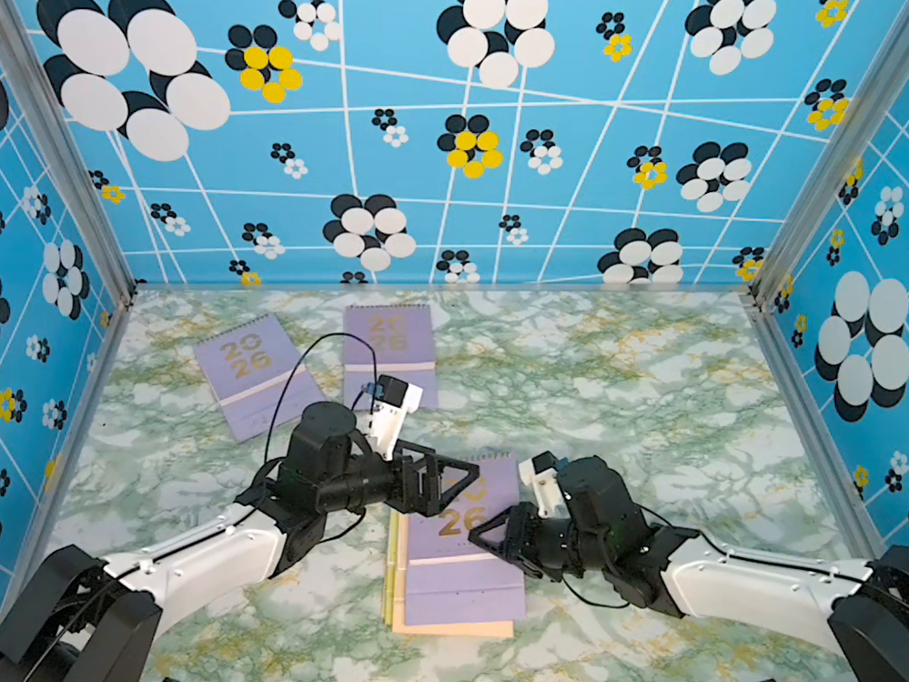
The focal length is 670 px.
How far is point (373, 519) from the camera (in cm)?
94.4
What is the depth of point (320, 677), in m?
0.817
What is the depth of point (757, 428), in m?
1.034
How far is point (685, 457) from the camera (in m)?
1.006
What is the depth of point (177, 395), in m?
1.084
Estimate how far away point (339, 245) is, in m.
1.206
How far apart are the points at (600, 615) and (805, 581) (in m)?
0.385
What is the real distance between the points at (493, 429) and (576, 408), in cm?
14.0
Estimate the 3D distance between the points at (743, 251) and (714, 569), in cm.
79.2
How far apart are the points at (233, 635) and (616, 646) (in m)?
0.483
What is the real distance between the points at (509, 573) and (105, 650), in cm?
48.9
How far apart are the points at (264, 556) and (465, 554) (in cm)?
33.6
